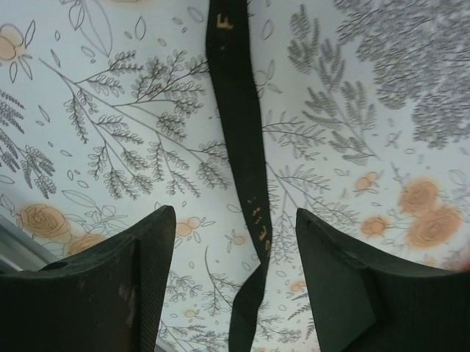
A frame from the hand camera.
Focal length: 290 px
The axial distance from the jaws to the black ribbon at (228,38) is 6.6 centimeters.
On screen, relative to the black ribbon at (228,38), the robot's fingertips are lower.
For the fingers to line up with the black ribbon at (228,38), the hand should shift 0.4 centimeters to the left.
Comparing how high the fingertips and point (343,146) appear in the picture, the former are lower.
